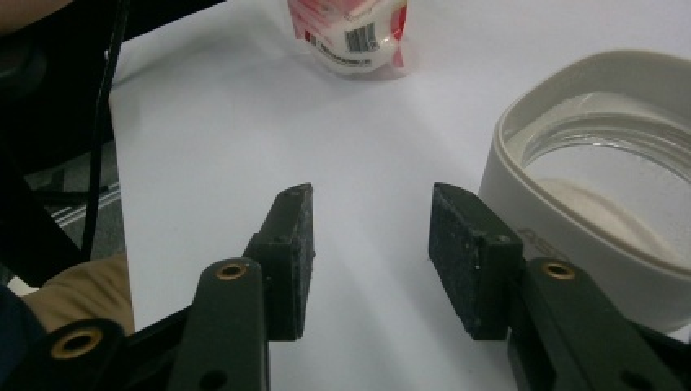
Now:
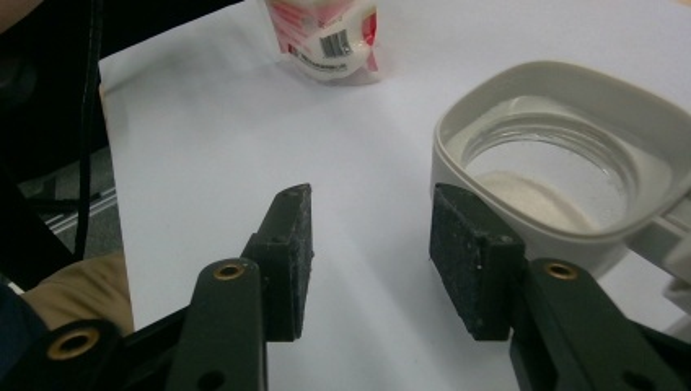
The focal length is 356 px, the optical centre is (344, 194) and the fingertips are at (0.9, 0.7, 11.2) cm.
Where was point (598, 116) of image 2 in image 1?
[685, 116]
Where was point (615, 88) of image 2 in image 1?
out of view
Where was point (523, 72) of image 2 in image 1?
[598, 63]
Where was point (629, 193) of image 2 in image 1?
out of view
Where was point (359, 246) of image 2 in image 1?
[374, 246]
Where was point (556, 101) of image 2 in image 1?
[634, 99]
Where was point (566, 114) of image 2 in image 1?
[645, 115]
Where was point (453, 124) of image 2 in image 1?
[515, 123]
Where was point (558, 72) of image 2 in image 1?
[641, 63]
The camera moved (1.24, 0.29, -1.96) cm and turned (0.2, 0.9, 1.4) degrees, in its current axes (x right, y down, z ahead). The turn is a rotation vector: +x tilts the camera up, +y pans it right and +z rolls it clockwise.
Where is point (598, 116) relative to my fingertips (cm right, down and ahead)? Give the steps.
Match in image 1: (685, 116)
Lens distortion: small
Without the rotation = (685, 116) rotated by (-0.2, -0.9, -1.4) degrees = (672, 110)
Shift in x = 672 − 598 = 74 px
Pixels from centre = 672 − 344 = 328 px
Depth = (focal length × move right − pixels from centre × move ahead) ÷ shift = (356 × 1.24 − 328 × (-1.96)) ÷ 74 = (441.44 − (-642.88)) ÷ 74 = 1084.32 ÷ 74 = 14.7 cm
Right of the camera ≈ 10.7 cm
Down from the camera ≈ -3.3 cm
Offset = (right, down, depth) − fingertips = (10.7, -3.3, 14.7) − (0.9, 0.7, 11.2) = (9.8, -4.0, 3.5) cm
Between the fingers? no
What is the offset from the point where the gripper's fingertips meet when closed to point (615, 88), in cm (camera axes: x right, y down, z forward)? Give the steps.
Match in image 1: out of view, so can't triangulate
Estimated depth ≈ 13.1 cm
Right of the camera ≈ 10.1 cm
Down from the camera ≈ -4.0 cm
Offset = (right, down, depth) − fingertips = (10.1, -4.0, 13.1) − (0.9, 0.7, 11.2) = (9.2, -4.7, 1.9) cm
Between the fingers? no
